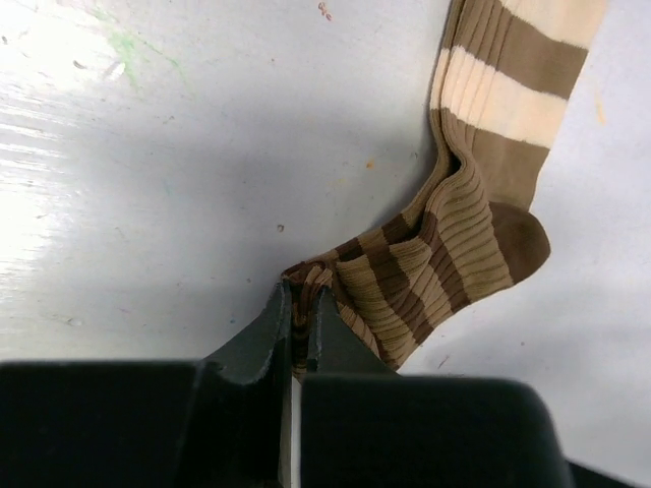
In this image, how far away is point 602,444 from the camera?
336 millimetres

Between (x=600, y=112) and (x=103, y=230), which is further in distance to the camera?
(x=600, y=112)

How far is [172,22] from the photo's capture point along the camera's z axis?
116mm

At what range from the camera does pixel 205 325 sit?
14.9 centimetres

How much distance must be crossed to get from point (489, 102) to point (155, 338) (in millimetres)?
167

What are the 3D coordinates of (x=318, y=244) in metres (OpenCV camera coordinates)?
(-0.002, -0.001, 0.159)

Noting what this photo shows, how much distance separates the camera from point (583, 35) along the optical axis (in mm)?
182

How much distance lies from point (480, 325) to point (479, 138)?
102mm

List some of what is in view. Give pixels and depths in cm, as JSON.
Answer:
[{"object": "sock", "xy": [478, 229], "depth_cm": 17.4}]

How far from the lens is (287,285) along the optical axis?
0.140 metres

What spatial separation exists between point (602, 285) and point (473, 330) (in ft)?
0.372

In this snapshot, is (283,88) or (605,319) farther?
(605,319)

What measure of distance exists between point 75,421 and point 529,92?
205 mm

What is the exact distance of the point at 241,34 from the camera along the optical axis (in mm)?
124

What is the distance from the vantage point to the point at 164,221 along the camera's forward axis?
5.17 inches

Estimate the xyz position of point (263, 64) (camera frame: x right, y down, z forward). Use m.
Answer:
(-0.020, -0.060, 0.130)

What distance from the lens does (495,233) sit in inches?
7.07

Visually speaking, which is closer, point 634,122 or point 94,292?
point 94,292
